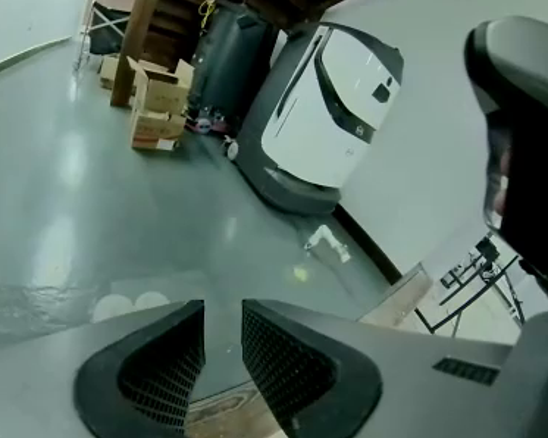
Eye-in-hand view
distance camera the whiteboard No whiteboard in view, so I can't say.
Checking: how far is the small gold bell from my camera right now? No small gold bell in view, so I can't say.
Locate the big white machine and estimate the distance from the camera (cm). (328, 118), 105.9 centimetres
